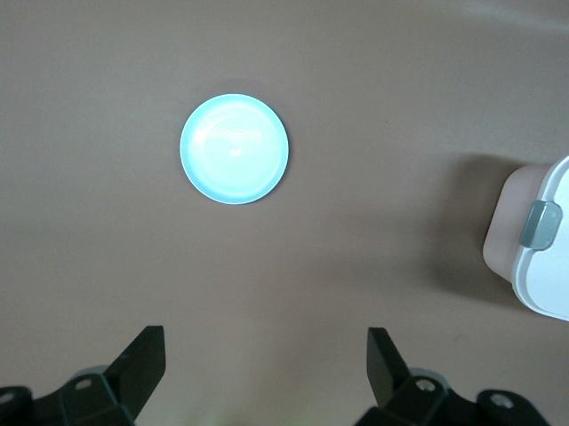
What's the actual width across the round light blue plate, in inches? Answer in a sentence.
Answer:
My estimate is 7.3 inches.
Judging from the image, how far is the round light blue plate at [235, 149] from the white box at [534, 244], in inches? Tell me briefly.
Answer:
roughly 18.4 inches
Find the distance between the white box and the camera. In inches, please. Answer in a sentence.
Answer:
I'd estimate 17.9 inches.
